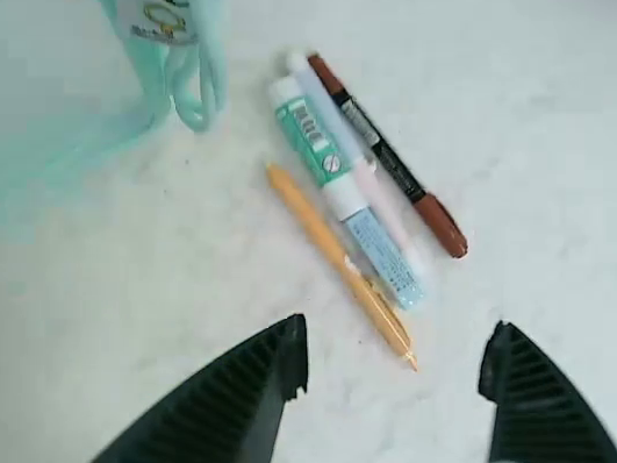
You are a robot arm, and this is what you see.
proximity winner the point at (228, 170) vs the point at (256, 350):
The point at (256, 350).
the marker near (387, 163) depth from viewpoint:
310 mm.
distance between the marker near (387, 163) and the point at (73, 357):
200 mm.
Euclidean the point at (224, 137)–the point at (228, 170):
19 mm.
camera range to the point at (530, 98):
327 mm.
